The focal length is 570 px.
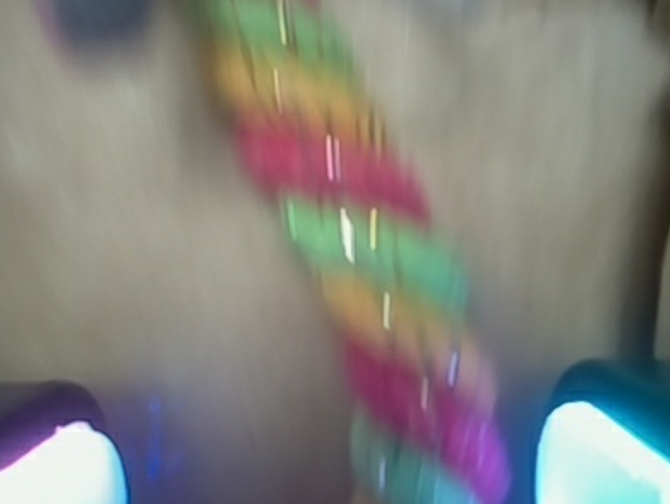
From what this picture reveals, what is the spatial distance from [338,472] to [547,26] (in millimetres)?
67

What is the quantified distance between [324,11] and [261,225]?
31mm

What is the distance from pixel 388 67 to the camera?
0.254ft

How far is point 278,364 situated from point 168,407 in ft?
0.053

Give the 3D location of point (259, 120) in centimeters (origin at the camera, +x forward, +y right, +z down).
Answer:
(6.8, -0.9, -1.6)

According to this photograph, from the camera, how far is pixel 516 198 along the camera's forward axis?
0.255ft

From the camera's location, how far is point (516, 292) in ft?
0.255

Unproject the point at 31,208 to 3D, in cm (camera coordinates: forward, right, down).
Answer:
(7.7, -4.3, -0.6)

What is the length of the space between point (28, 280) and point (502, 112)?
70 mm

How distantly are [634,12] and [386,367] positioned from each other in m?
0.059

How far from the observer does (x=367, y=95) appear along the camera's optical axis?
0.254 feet

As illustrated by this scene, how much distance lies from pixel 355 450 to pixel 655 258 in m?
0.048

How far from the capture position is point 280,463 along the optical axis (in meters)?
0.077

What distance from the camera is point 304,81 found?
68 millimetres

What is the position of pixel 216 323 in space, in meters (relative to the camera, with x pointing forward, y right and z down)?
(0.077, -0.016, 0.010)

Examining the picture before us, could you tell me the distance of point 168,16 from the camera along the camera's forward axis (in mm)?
77

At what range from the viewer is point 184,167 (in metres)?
0.078

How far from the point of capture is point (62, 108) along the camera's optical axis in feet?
0.252
